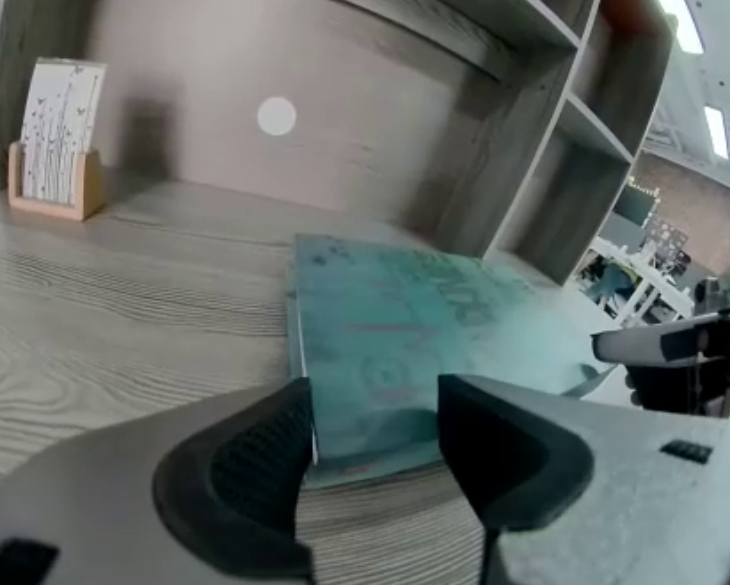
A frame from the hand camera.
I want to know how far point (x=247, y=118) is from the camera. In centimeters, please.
27.9 cm
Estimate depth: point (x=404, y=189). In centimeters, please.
39.3 cm
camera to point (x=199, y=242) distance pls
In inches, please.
8.8 in
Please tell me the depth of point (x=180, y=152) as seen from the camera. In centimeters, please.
28.2 cm
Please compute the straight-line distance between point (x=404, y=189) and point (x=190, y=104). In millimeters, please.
322 mm
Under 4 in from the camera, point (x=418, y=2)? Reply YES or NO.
NO
